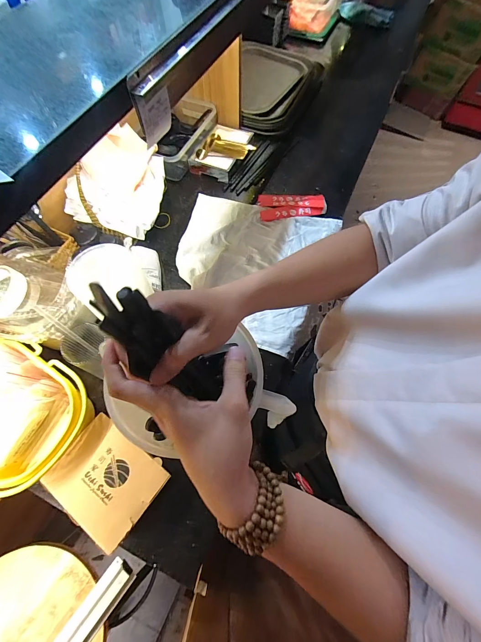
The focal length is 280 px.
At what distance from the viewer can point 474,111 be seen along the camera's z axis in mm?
1985

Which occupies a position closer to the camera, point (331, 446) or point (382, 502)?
point (382, 502)

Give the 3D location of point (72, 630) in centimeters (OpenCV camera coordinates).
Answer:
(-31.2, 57.4, 51.9)

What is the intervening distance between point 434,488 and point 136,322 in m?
0.245

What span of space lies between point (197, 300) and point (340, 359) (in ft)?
0.627

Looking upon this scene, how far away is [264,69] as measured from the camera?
3.075 feet

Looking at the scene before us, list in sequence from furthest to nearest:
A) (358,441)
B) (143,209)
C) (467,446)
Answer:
1. (143,209)
2. (358,441)
3. (467,446)

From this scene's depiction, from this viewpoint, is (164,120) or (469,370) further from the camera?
(164,120)

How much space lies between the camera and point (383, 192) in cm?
189.0

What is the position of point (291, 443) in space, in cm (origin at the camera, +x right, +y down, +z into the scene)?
(7.9, 18.9, 43.1)

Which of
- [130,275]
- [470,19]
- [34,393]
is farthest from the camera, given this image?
[470,19]

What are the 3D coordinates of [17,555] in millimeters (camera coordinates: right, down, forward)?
(-448, 469, 561)

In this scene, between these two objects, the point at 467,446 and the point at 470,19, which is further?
the point at 470,19

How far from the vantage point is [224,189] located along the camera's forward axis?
2.484 feet

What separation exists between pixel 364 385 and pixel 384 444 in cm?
5.9

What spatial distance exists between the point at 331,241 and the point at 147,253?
0.420m

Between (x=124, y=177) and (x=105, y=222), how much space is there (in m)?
0.122

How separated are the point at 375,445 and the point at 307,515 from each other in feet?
0.294

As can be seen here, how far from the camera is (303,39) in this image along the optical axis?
1076 mm

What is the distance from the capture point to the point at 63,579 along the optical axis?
55.2cm

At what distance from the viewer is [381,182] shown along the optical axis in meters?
1.940

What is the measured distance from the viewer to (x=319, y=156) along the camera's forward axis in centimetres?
81.8

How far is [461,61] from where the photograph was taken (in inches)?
72.06
